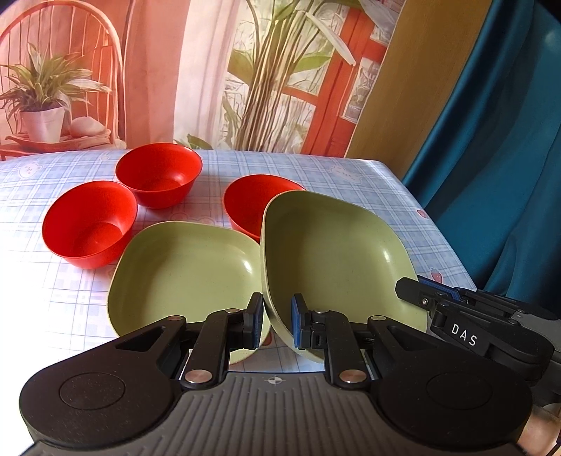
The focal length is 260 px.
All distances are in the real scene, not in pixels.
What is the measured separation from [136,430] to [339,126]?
0.561 meters

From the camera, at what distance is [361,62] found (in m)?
0.405

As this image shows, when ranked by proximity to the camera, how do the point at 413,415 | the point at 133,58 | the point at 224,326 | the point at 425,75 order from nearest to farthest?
the point at 413,415 < the point at 224,326 < the point at 133,58 < the point at 425,75

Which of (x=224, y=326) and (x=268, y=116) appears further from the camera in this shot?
(x=268, y=116)

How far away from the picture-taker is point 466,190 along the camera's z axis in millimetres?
408

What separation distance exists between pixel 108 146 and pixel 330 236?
19.87 inches

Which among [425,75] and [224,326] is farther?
[425,75]

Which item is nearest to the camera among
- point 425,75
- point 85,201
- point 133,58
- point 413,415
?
point 413,415

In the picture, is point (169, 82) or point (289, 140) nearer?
point (169, 82)

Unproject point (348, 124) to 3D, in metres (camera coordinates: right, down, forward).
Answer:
(0.153, -0.231, 0.504)

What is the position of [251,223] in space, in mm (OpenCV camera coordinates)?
(-28, -13, 314)

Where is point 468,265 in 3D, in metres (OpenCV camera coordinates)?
(0.380, 0.059, 0.412)

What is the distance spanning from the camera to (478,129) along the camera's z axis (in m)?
0.437

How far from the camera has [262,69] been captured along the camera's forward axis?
40.4 centimetres

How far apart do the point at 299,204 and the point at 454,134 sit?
0.587m

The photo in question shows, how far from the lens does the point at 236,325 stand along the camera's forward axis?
98 millimetres

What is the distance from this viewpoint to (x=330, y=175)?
1.496ft

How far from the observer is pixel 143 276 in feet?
0.722

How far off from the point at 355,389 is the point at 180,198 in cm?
28.8

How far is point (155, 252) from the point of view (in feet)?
0.780

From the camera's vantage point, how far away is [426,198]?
2.036 ft

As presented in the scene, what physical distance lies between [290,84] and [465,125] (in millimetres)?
449

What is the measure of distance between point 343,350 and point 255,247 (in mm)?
182
